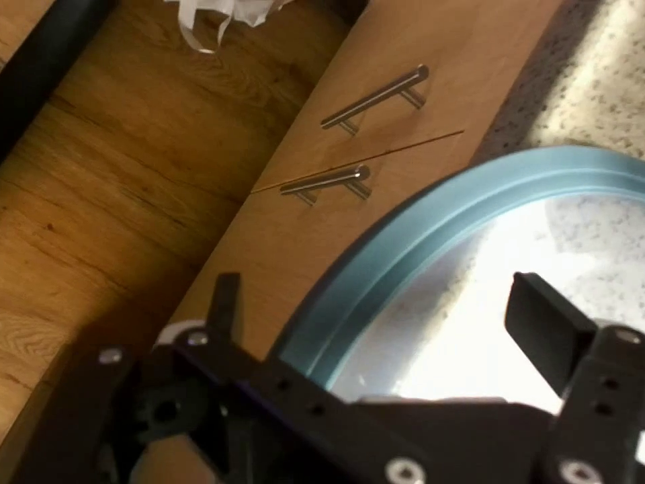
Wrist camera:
Locate any pale wood drawer fronts and estimate the distance from the camera (inches). Format: JSON
Answer: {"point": [417, 160], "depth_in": 13.6}
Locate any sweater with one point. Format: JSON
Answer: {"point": null}
